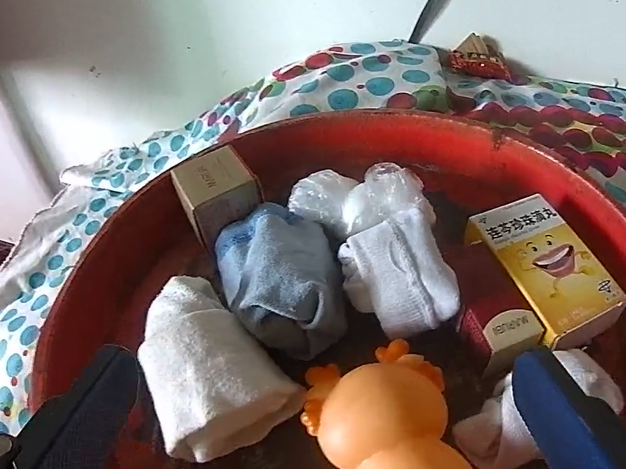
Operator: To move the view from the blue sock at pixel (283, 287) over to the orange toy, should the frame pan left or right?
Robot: right
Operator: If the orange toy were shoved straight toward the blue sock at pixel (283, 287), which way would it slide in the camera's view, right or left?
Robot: left
